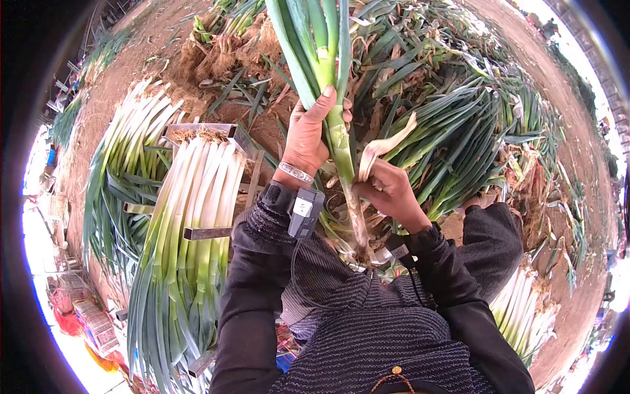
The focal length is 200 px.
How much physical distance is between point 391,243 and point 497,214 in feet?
1.546

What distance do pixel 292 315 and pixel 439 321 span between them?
0.907 feet

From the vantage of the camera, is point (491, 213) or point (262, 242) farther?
point (491, 213)

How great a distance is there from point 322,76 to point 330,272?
354mm

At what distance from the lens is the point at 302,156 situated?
0.918 ft

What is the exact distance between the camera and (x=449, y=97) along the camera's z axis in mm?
679

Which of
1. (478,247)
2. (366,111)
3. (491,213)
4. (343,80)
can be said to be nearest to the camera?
(343,80)

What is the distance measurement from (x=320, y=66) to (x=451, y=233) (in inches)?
32.79

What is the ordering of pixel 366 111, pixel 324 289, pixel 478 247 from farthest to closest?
pixel 366 111
pixel 478 247
pixel 324 289

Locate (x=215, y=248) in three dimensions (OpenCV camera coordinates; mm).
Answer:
(-332, 128, 491)

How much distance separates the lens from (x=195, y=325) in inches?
15.26

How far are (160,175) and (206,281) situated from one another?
0.648m

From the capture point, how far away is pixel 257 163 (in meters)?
0.604

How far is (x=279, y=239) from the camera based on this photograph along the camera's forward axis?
293 millimetres

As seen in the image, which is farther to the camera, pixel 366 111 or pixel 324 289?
pixel 366 111

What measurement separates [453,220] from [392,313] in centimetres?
66.2

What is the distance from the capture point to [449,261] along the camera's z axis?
0.969 feet

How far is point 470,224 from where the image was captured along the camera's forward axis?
57.5 cm

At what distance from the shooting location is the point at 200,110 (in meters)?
0.717

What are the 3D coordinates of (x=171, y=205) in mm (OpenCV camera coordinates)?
(-452, 8, 429)

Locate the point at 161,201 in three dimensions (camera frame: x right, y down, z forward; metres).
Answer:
(-0.522, -0.006, 0.449)

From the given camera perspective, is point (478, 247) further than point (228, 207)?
No

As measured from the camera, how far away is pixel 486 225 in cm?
49.7
